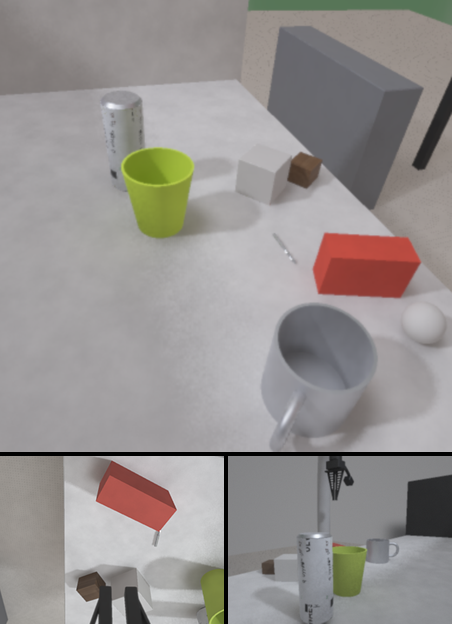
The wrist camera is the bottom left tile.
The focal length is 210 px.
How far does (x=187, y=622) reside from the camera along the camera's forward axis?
20.75 inches

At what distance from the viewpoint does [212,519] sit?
354 millimetres

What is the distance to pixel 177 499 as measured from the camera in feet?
1.10

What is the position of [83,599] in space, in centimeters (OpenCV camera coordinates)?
(-6.6, 13.7, 49.4)

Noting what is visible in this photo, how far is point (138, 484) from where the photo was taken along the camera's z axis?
0.28 m

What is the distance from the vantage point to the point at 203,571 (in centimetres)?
42.5

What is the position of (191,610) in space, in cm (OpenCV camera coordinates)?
(17.9, 15.9, 49.9)

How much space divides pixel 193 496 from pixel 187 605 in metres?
0.27

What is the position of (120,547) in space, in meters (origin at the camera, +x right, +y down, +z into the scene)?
(0.016, 0.013, 0.397)

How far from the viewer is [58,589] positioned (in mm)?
1618

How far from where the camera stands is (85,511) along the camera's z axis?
13.90 inches

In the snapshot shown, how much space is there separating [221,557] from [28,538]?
1.19m

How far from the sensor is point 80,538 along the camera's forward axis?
38.8 cm

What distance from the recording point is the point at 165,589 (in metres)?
0.46
